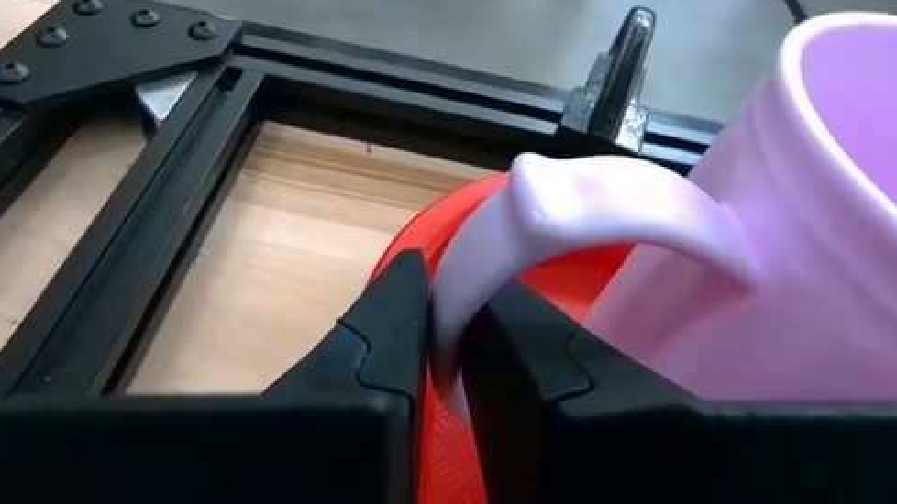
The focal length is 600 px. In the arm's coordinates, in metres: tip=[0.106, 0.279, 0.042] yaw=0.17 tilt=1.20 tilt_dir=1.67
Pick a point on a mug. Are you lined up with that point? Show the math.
Mug: at (789, 292)
Spot straight below the gripper: (400, 410)
Error right in the picture ≈ 0.036 m
Error up in the picture ≈ -0.022 m, after correcting for the viewing angle (in raw pixels, the point is above the landing spot)
Picture right, in the arm's axes = (cos(yaw), sin(yaw)) = (cos(0.17), sin(0.17)) = (0.986, 0.169)
Picture up, in the arm's axes = (-sin(yaw), cos(yaw)) = (-0.169, 0.986)
Move = error right · picture right + error up · picture up = 0.036 · (0.986, 0.169) + (-0.022) · (-0.169, 0.986) = (0.039, -0.016) m
New position = tip + move = (0.106, 0.279) + (0.039, -0.016) = (0.145, 0.263) m
Length of the move = √(0.039² + (-0.016)²) = 0.042 m
Lined up (within 0.02 m)? 0.042 ≥ 0.02, so no
